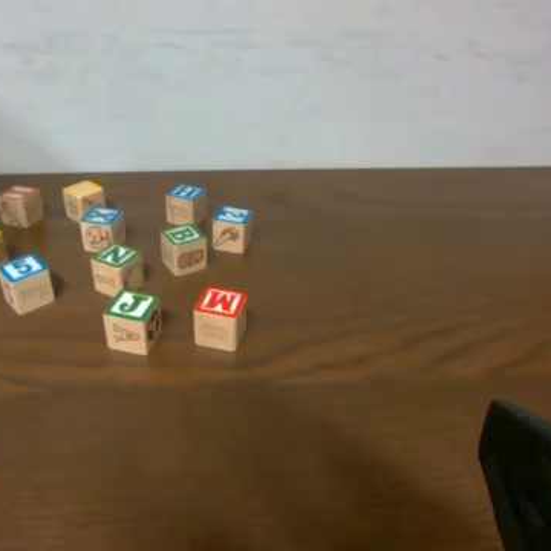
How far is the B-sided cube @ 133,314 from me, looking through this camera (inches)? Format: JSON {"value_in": 12.9}
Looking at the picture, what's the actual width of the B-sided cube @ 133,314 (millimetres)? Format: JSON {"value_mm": 41}
